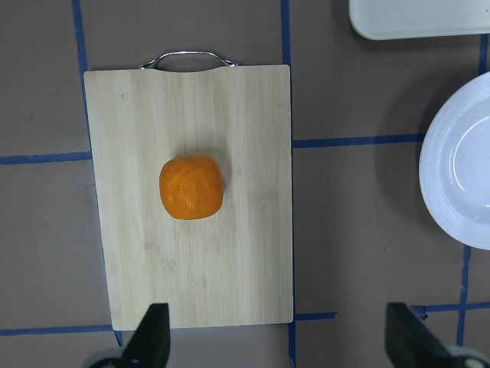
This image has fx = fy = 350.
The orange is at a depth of 14.5 inches.
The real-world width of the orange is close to 2.6 inches.
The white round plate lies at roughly 17.3 inches from the camera.
